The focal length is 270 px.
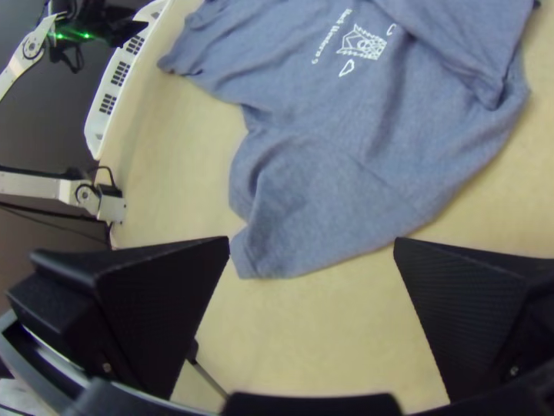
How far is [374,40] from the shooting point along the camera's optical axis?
0.727ft

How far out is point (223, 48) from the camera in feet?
1.19

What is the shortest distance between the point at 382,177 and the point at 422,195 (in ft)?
0.13

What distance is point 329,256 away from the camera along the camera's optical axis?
0.775ft

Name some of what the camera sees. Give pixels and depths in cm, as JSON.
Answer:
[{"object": "sleeve", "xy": [306, 224], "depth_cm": 25.3}]

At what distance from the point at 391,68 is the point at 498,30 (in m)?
0.13

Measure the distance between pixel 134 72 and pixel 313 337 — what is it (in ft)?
2.51

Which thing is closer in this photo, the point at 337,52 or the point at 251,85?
the point at 337,52

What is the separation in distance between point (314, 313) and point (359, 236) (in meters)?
0.09

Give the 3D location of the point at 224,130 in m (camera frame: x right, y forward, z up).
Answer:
(-0.071, 0.334, 0.100)

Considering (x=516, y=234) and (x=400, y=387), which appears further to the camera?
(x=400, y=387)

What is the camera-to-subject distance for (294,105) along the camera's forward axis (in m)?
0.27

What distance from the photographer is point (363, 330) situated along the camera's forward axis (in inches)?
8.38

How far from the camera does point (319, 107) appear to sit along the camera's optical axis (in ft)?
0.83

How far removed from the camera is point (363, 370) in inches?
8.18

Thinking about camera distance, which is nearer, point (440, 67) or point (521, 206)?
point (521, 206)

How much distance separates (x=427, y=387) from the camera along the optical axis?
17.0cm

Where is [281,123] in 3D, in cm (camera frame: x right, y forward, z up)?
(0.4, 28.0, 9.2)
